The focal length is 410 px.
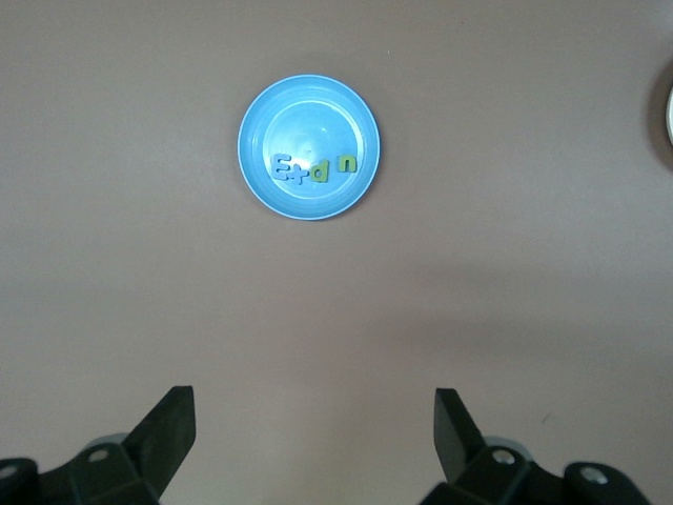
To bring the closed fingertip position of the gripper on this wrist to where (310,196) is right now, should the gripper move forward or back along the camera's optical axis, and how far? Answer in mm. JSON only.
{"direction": "forward", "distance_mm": 430}

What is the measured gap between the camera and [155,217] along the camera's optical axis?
611 mm

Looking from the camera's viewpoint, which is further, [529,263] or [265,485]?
[265,485]

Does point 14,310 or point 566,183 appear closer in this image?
point 566,183

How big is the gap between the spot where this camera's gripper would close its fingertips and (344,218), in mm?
455

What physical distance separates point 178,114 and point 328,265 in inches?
12.30

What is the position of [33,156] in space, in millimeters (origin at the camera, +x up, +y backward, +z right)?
(151, -605, -459)

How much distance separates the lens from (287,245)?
610 millimetres

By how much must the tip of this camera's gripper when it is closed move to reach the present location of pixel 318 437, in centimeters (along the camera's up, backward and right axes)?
(-22.3, -48.0, -2.4)

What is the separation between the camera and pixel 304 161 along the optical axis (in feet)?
1.939

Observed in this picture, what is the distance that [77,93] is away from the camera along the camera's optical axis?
1.944ft

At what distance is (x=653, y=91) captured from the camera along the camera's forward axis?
22.52 inches

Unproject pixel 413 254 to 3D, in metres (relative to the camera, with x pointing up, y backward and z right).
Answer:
(0.004, -0.607, 0.110)

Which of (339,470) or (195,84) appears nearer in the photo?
(195,84)

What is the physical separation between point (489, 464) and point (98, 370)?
2.284 ft

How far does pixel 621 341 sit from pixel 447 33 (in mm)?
525

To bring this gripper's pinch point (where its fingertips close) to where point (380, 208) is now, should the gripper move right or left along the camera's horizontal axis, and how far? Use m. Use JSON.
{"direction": "right", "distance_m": 0.070}

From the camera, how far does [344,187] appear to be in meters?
0.589

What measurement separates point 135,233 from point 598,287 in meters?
0.703

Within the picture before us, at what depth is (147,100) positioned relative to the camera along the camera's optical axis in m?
0.591

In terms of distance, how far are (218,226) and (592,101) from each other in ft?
1.874

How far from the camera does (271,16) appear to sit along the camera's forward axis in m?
0.573

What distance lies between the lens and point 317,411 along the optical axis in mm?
639

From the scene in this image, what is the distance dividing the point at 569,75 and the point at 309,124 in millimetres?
375

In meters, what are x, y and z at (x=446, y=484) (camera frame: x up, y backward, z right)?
(-0.049, -0.087, 0.023)
